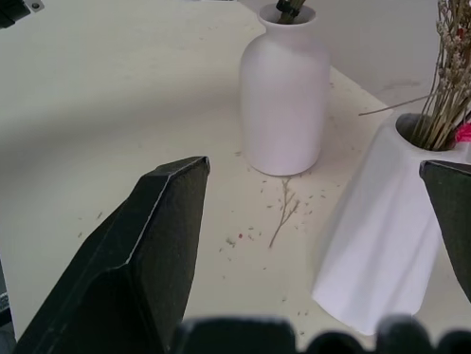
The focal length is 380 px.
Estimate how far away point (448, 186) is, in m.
0.091
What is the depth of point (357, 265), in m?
0.222
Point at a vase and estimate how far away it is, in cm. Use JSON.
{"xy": [284, 70], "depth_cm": 28.3}
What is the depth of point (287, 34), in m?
0.274
